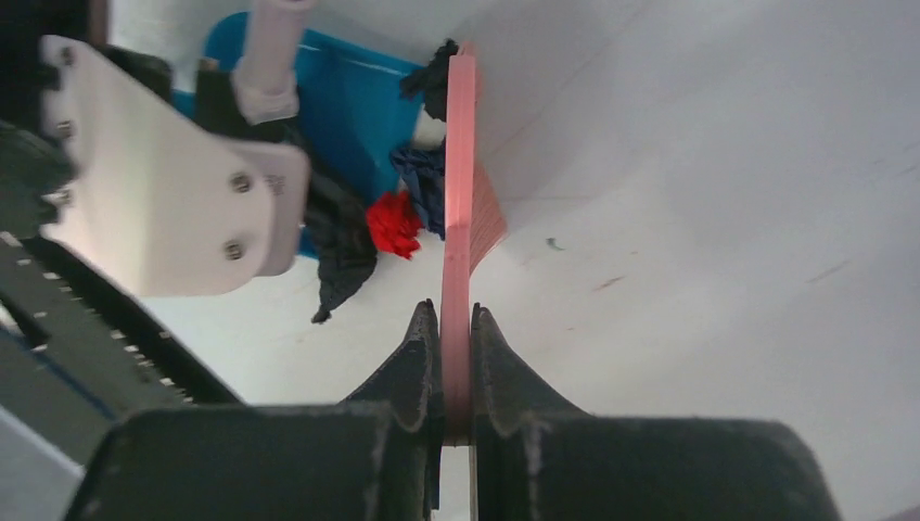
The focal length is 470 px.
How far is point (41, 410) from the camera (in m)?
0.342
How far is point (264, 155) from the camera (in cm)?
12.9
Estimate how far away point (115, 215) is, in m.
0.126
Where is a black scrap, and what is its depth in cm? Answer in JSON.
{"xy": [337, 261], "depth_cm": 28.7}
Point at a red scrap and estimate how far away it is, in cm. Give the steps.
Location: (392, 223)
Endpoints: (381, 197), (409, 259)
Apparent size = √((409 − 381)² + (259 − 197)²) = 68 px
Physical size ≈ 4.2 cm
Distance = focal length × physical size / apparent size = 470 × 4.2 / 68 = 29.0 cm
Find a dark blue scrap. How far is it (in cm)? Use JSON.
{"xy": [423, 179], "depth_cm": 26.5}
